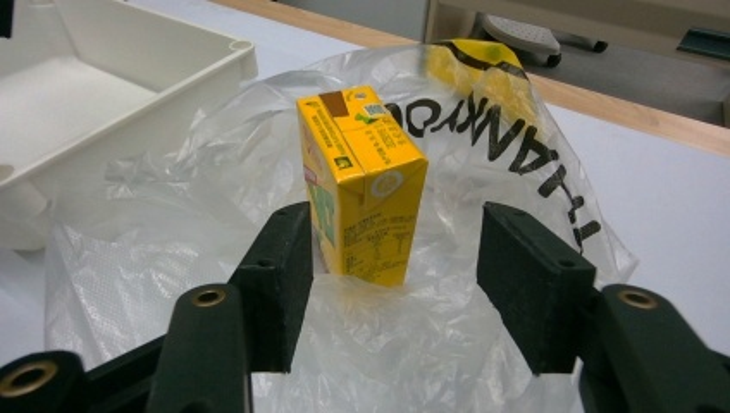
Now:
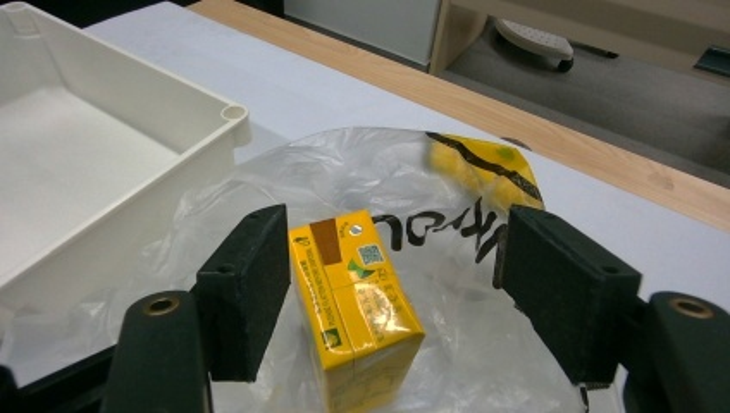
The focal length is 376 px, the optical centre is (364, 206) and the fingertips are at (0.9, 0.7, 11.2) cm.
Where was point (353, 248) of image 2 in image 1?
[359, 106]
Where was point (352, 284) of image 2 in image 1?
[360, 128]
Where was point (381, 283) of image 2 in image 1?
[385, 126]
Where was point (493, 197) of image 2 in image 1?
[483, 84]
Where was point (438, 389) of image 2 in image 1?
[446, 272]
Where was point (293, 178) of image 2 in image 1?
[300, 82]
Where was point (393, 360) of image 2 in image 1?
[400, 205]
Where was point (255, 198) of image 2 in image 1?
[266, 98]
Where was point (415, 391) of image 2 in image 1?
[424, 278]
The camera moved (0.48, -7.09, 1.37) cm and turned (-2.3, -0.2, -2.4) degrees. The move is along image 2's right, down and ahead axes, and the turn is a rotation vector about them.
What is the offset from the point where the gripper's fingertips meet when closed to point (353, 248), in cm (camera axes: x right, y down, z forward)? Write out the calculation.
Match in image 1: (359, 106)
Lens distortion: small
Corrected for the turn = (359, 106) rotated by (2.3, 0.2, 2.4) degrees = (365, 90)
Parallax in y = 90 - 248 = -158 px
Pixels from centre = 90 - 206 = -116 px
Depth = (focal length * move down - pixels from centre * move ahead) / parallax = (376 * (-7.09) - (-116) * 1.37) / (-158) = (-2665.84 - (-158.92)) / (-158) = -2506.92 / (-158) = 15.9 cm
Right of the camera = (x - centre x) * depth / focal length = (353 - 364) * 15.9 / 376 = -0.5 cm
Down from the camera = (y - centre y) * depth / focal length = (248 - 206) * 15.9 / 376 = 1.8 cm
Offset = (right, down, depth) - fingertips = (-0.5, 1.8, 15.9) - (0.9, 0.7, 11.2) = (-1.4, 1.1, 4.7) cm
If I closed now, would that point be between the fingertips? no
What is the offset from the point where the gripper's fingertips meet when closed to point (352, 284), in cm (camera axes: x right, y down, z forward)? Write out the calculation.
Match in image 1: (360, 128)
Lens distortion: small
Corrected for the turn = (360, 128) rotated by (2.3, 0.2, 2.4) degrees = (365, 112)
Parallax in y = 112 - 284 = -172 px
Pixels from centre = 112 - 206 = -94 px
Depth = (focal length * move down - pixels from centre * move ahead) / parallax = (376 * (-7.09) - (-94) * 1.37) / (-172) = (-2665.84 - (-128.78)) / (-172) = -2537.06 / (-172) = 14.8 cm
Right of the camera = (x - centre x) * depth / focal length = (352 - 364) * 14.8 / 376 = -0.5 cm
Down from the camera = (y - centre y) * depth / focal length = (284 - 206) * 14.8 / 376 = 3.1 cm
Offset = (right, down, depth) - fingertips = (-0.5, 3.1, 14.8) - (0.9, 0.7, 11.2) = (-1.4, 2.4, 3.6) cm
If I closed now, would that point be between the fingertips? no
